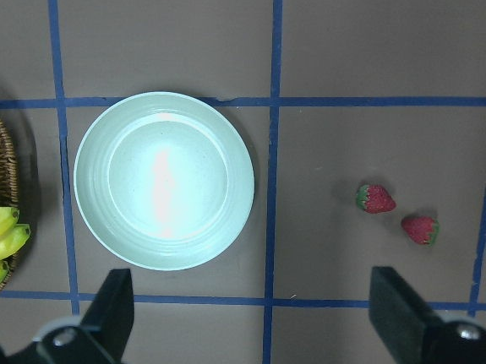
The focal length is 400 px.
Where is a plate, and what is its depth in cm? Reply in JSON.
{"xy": [163, 172], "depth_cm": 44.1}
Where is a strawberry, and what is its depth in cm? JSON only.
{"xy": [374, 198], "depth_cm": 41.4}
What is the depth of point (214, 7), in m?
0.41
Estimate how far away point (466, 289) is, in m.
0.45
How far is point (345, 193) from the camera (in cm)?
44.0
